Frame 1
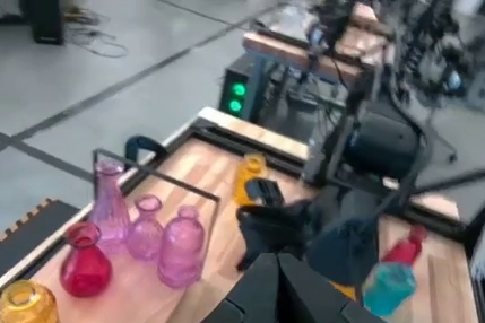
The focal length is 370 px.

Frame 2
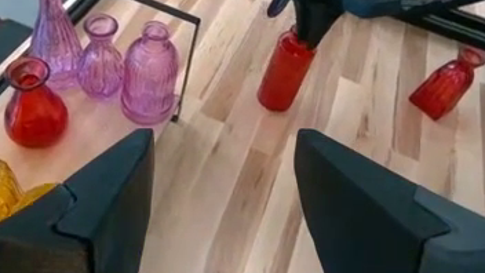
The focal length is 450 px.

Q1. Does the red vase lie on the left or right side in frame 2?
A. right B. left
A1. A

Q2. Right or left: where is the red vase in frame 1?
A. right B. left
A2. B

